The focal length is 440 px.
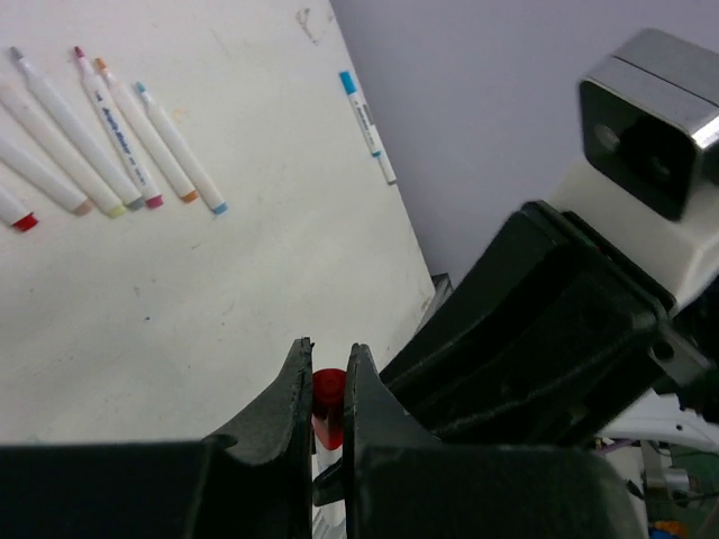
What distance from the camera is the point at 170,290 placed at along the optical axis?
1.055 ft

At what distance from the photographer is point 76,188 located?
274mm

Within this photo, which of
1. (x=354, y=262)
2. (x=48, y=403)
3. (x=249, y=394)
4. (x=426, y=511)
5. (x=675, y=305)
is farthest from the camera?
(x=354, y=262)

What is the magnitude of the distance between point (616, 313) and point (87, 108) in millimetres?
329

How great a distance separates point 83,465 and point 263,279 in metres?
0.382

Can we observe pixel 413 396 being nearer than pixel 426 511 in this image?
No

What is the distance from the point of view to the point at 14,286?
0.239 m

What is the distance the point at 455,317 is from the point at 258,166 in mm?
321

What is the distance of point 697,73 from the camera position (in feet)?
0.365

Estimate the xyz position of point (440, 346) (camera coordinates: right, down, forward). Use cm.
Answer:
(2.7, 2.6, 15.7)

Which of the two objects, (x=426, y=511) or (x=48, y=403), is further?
(x=48, y=403)

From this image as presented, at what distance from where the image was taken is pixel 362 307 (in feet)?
1.780

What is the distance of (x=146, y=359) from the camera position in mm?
297

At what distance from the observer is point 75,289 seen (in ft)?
0.873

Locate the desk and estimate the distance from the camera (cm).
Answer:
[225, 292], 36.5 cm

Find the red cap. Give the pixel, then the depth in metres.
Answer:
(328, 395), 0.095 metres

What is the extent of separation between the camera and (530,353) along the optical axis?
14.2cm

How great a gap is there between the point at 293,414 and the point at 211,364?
0.283 metres

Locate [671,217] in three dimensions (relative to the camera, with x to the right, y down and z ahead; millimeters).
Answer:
(95, -17, 135)

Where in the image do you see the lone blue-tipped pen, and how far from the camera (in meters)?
[366,121], 0.622 meters
